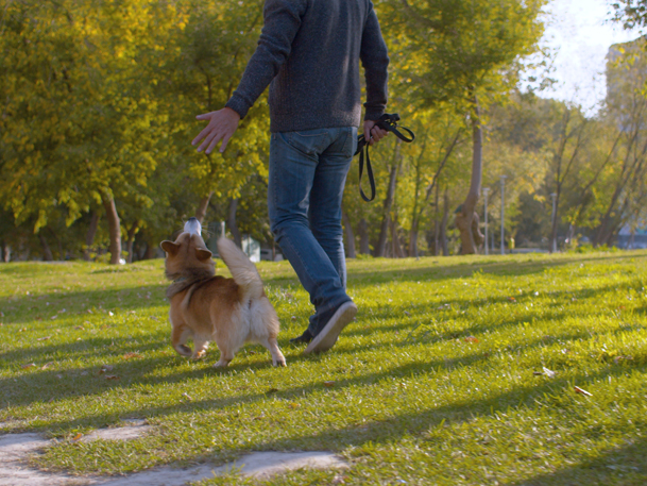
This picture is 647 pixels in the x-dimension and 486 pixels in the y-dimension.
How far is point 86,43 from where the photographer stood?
2241 centimetres

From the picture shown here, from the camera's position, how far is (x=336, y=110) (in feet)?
13.4

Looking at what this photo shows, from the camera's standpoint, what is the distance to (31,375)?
4.20m

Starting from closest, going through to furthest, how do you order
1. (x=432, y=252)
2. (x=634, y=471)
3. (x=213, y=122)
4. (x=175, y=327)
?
(x=634, y=471) < (x=213, y=122) < (x=175, y=327) < (x=432, y=252)

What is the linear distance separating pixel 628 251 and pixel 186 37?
14864 mm

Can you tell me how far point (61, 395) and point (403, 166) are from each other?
3830 cm

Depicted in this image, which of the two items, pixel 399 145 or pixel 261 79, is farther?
pixel 399 145

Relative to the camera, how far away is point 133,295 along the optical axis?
1007cm

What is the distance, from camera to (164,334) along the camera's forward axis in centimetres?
572

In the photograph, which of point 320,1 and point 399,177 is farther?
point 399,177

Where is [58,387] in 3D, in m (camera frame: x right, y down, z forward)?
(-1.62, 0.88, 3.82)

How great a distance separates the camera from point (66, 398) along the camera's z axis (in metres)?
3.53

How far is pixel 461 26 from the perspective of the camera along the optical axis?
1888cm

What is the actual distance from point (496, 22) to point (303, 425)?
1836 centimetres

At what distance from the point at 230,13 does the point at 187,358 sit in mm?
15966

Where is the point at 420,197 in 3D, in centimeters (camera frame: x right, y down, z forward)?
(667, -315, 4291)

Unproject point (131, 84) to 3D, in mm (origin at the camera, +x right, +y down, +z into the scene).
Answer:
(-6250, -5146, 20310)

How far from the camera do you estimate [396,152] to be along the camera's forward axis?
3577cm

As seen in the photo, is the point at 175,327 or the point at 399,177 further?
the point at 399,177

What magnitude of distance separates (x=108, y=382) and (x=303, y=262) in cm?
143

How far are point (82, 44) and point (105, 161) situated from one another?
4105mm

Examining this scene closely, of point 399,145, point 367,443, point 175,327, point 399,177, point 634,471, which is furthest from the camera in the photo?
point 399,177

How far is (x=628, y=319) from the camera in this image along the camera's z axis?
466 cm
